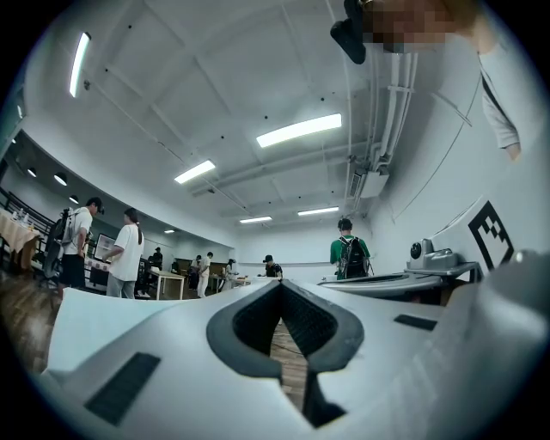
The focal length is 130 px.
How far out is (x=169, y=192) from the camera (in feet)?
10.367

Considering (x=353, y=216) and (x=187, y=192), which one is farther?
(x=353, y=216)

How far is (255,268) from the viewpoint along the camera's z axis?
197.11 inches

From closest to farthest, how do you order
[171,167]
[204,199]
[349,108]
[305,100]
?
[349,108] → [305,100] → [171,167] → [204,199]

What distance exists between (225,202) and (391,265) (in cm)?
537.3

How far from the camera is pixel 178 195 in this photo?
135.23 inches

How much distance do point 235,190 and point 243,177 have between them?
0.771 metres

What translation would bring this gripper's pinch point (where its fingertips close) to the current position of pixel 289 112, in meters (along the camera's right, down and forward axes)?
(0.218, -1.910, 1.798)

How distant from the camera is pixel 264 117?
6.599 ft

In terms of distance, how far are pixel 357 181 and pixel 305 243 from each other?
2896 millimetres

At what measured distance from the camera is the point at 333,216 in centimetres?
456.8

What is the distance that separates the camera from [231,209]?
4.901m

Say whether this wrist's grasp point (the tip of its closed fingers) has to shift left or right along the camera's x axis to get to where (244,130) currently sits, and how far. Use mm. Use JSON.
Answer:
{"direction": "left", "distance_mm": 627}

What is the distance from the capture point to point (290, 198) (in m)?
4.165

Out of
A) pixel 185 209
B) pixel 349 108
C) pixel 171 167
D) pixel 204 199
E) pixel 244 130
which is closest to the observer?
pixel 349 108

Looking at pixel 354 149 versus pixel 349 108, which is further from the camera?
pixel 354 149

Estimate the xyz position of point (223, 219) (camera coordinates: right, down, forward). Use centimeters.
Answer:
(-226.3, 8.5, 527.8)

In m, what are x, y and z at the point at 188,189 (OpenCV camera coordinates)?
(-2.905, -0.933, 3.781)

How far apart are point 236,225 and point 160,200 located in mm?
3410

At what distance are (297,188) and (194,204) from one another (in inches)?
136.44

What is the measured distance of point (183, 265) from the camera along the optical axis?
17.490ft

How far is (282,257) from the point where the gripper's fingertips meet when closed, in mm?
4900

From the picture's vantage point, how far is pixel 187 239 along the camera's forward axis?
5965mm

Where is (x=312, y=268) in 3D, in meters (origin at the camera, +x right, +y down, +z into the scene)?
(1.273, 1.805, 4.318)

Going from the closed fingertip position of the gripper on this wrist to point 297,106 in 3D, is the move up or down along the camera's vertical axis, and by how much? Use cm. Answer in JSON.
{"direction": "up", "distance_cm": 194.8}

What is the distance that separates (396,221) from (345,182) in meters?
1.654

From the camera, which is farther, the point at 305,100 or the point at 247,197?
the point at 247,197
